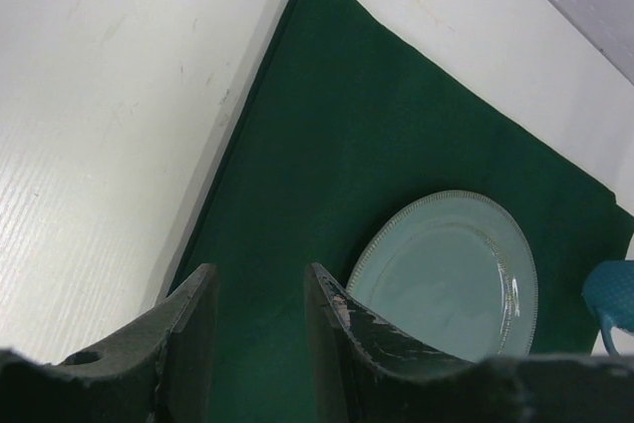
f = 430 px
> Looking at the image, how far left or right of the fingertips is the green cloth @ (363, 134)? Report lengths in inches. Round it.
Right 3 in
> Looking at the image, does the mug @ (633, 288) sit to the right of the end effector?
Yes
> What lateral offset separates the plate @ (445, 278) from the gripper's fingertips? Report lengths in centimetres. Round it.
Right 16 cm
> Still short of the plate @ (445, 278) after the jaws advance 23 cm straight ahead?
No
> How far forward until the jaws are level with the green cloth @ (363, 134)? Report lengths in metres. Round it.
0.18 m
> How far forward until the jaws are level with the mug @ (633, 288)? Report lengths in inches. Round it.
4 in
